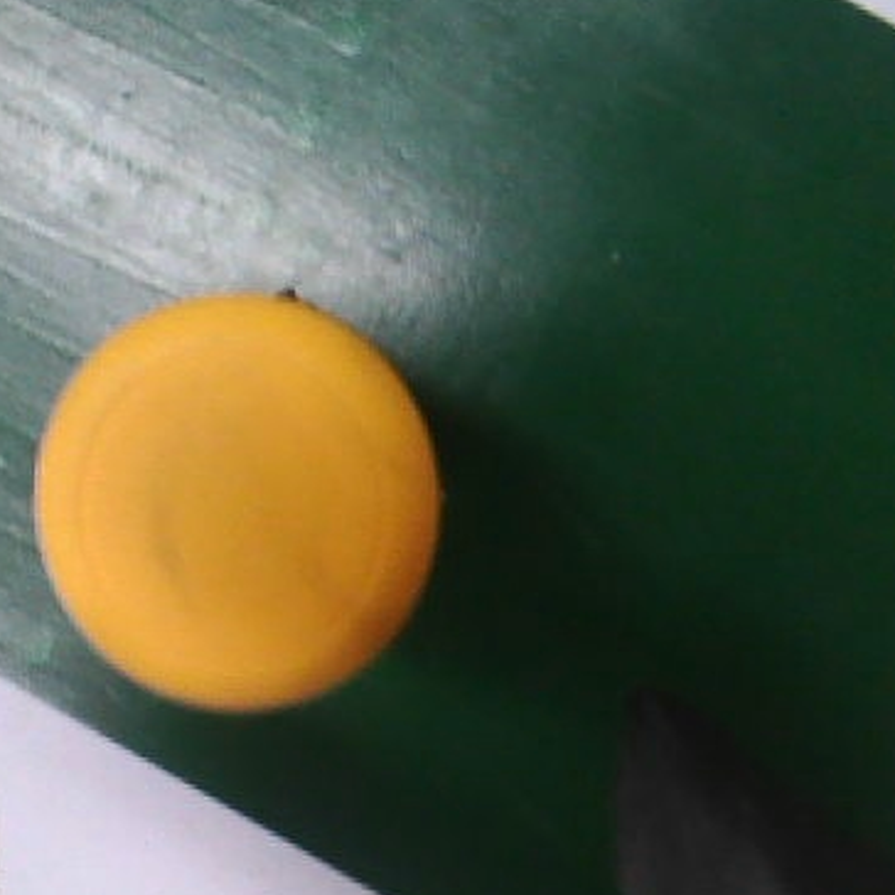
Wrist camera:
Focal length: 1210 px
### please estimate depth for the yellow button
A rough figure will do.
0.12 m.

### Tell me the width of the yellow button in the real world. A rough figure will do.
0.04 m.

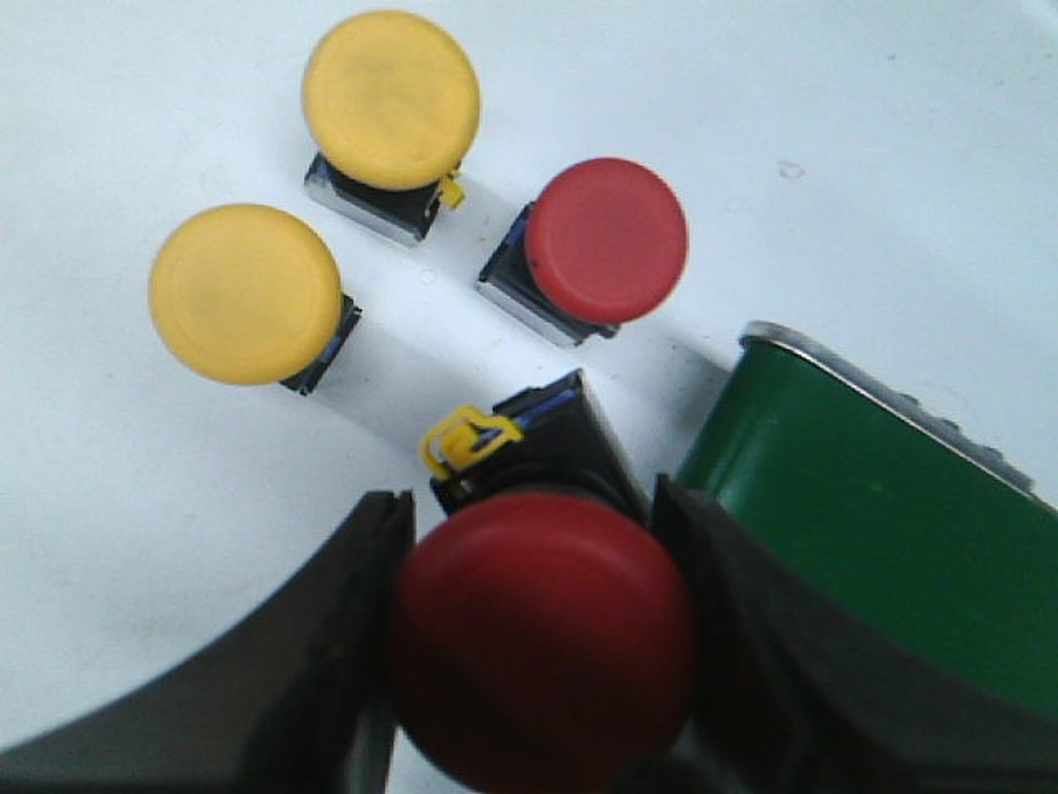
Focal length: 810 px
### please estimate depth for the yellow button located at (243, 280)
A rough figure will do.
0.17 m.

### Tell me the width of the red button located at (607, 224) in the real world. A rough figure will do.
0.04 m.

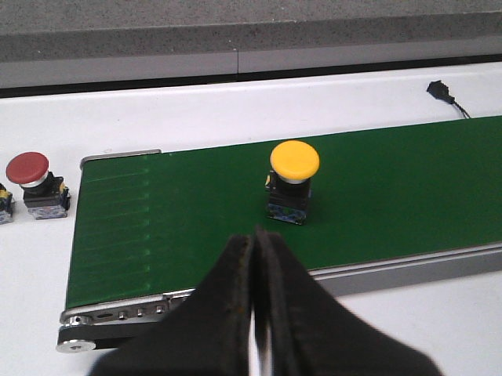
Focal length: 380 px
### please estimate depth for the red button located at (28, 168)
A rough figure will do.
0.37 m.

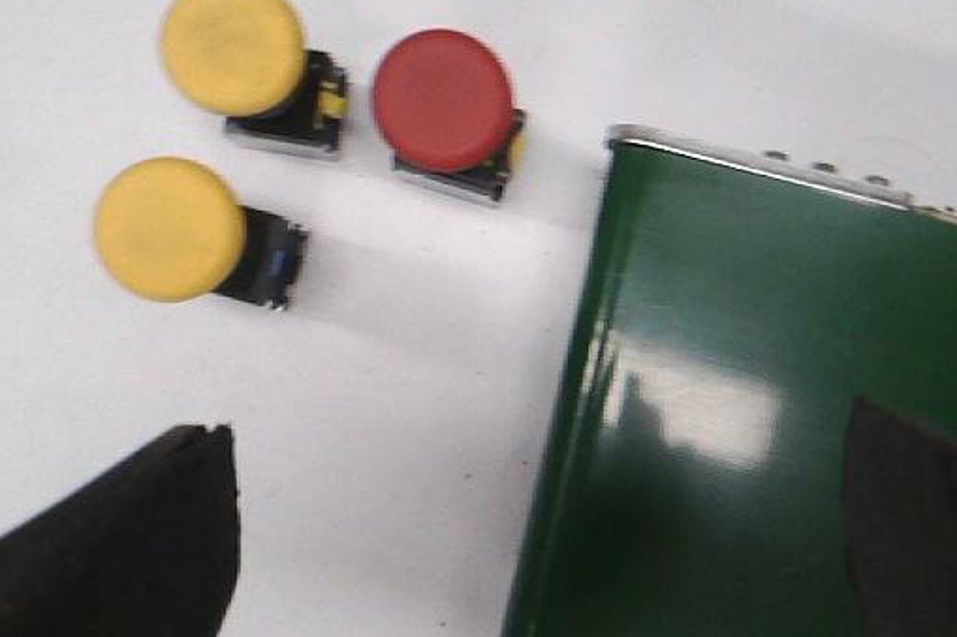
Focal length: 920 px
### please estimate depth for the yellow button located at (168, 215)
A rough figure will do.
0.24 m.

